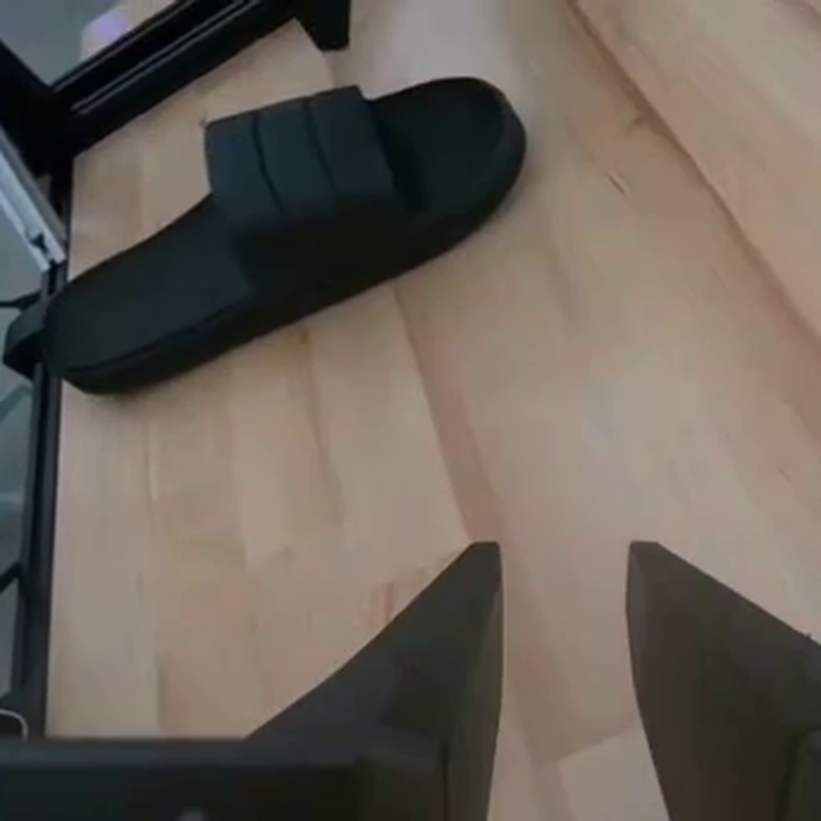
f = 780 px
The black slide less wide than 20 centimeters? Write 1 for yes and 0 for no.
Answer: 1
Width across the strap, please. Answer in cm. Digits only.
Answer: 7.4
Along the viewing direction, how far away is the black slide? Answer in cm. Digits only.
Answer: 32.7
